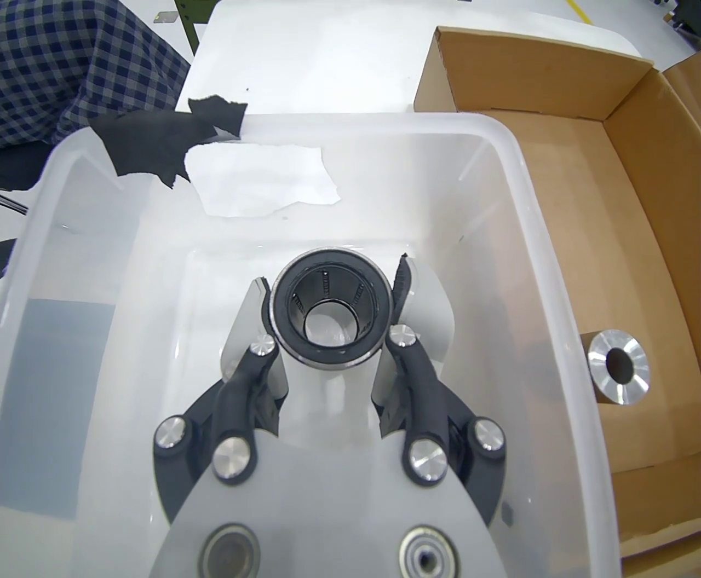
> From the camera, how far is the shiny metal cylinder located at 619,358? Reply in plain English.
Roughly 12.3 centimetres from the viewpoint.
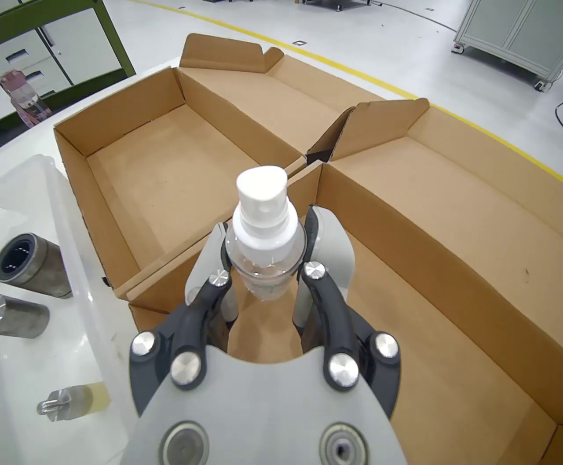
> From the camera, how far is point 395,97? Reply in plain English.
Roughly 130.0 centimetres from the viewpoint.
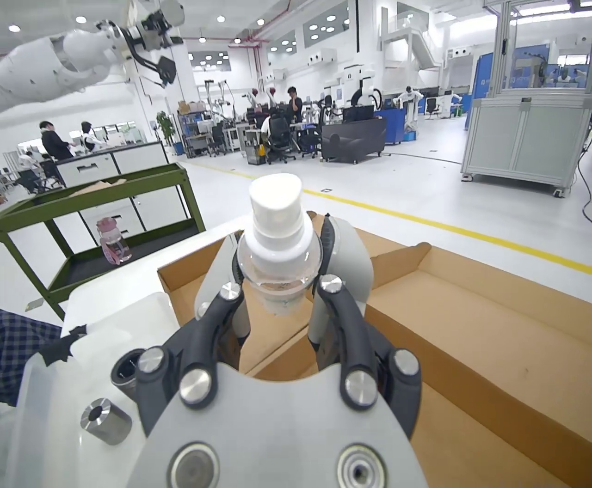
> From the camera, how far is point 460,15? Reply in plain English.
Roughly 385.0 centimetres from the viewpoint.
